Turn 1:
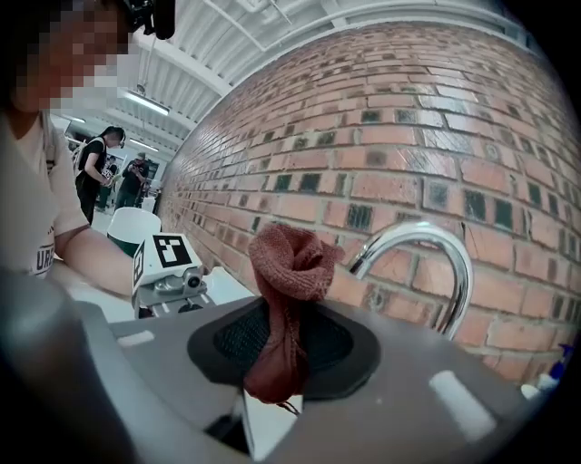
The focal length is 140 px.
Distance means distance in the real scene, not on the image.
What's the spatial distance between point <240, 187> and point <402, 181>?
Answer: ~45.3 cm
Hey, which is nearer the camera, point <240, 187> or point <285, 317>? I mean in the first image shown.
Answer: point <285, 317>
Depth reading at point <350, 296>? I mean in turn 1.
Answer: ~20.5 cm
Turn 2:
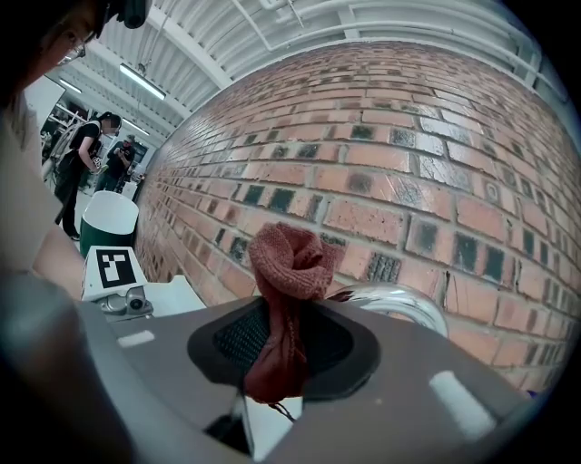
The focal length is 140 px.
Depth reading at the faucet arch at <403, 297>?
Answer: ~7.7 cm
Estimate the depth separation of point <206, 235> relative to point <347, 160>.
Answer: ~11.7 cm
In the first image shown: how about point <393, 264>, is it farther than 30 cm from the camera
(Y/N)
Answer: N
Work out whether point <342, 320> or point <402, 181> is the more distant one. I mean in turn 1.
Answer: point <402, 181>
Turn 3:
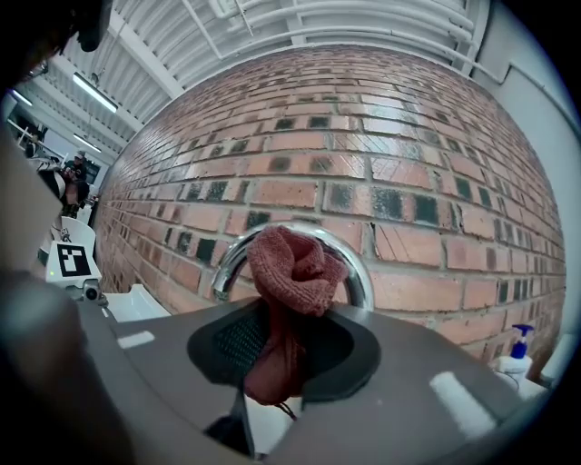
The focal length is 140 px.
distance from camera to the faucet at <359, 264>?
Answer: ~9.7 cm
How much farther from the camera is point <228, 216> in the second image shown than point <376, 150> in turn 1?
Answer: 9.9 cm
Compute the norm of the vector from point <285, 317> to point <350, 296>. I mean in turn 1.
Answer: ~16.3 cm
